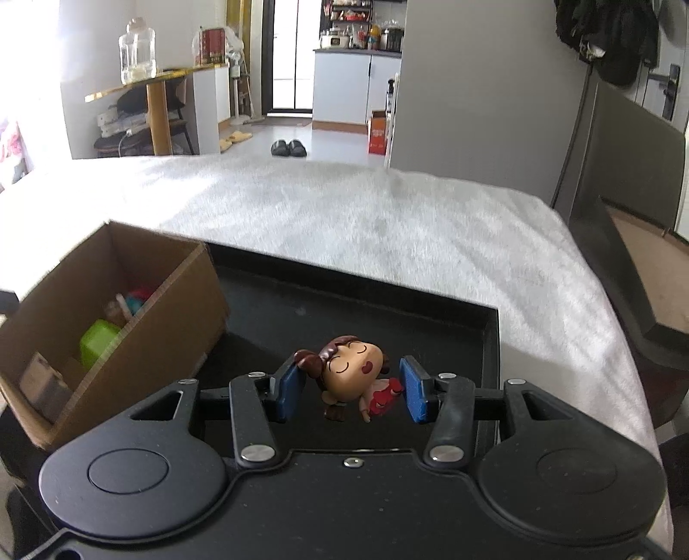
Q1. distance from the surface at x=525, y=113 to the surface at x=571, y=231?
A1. 102.3 cm

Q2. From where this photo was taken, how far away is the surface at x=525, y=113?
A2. 127.4 cm

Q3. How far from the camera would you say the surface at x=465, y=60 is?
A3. 118.4 cm

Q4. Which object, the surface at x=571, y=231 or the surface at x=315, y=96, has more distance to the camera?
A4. the surface at x=315, y=96

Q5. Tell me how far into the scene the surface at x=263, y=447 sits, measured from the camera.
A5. 5.8 cm

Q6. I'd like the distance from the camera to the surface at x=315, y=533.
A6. 3.7 cm

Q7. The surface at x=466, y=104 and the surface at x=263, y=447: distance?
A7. 166.0 cm

